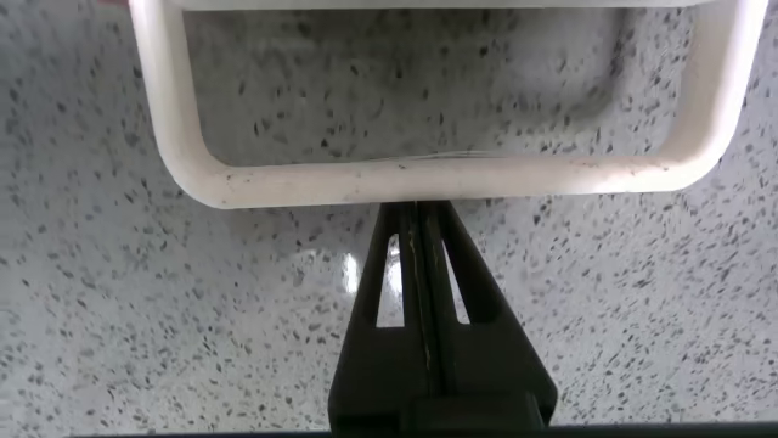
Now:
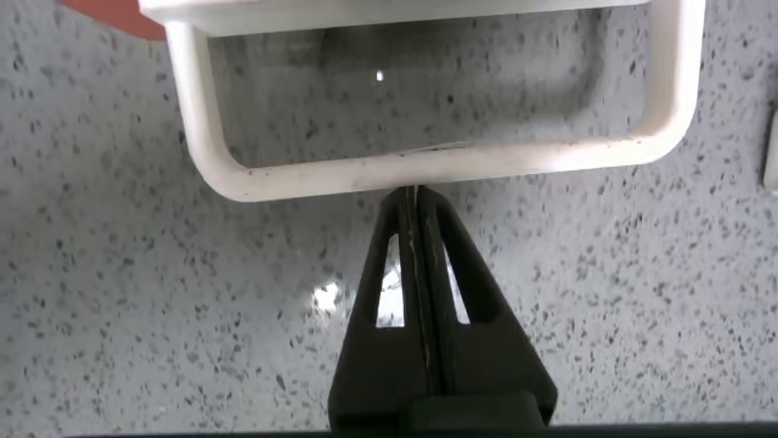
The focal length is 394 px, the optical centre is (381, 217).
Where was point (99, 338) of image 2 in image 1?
[9, 103]
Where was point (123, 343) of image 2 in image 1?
[42, 112]
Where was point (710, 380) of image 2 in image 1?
[745, 220]
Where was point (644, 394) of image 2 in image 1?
[669, 232]
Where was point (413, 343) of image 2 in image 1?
on the gripper
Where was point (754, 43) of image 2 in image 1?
out of view
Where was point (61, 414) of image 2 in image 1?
out of view
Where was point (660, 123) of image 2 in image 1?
moved
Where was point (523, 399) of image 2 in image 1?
on the gripper
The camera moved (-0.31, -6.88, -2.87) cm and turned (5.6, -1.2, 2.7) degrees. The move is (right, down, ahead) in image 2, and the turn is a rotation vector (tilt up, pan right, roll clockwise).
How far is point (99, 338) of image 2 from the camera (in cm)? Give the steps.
Same point in image 1: (9, 103)
Lens distortion: small
Without the rotation = (9, 103) rotated by (-5.6, 1.2, -2.7) degrees = (28, 162)
Disparity in y = 162 - 338 = -176 px
Pixels from centre = 162 - 217 = -55 px
Depth = (focal length * move down - pixels from centre * move ahead) / disparity = (394 * (-6.88) - (-55) * (-2.87)) / (-176) = (-2710.72 - 157.85) / (-176) = -2868.57 / (-176) = 16.3 cm
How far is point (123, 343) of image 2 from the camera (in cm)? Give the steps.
Same point in image 1: (42, 112)
Lens distortion: small
Without the rotation = (42, 112) rotated by (-5.6, 1.2, -2.7) degrees = (59, 169)
Disparity in y = 169 - 343 = -174 px
Pixels from centre = 169 - 217 = -48 px
Depth = (focal length * move down - pixels from centre * move ahead) / disparity = (394 * (-6.88) - (-48) * (-2.87)) / (-174) = (-2710.72 - 137.76) / (-174) = -2848.48 / (-174) = 16.4 cm
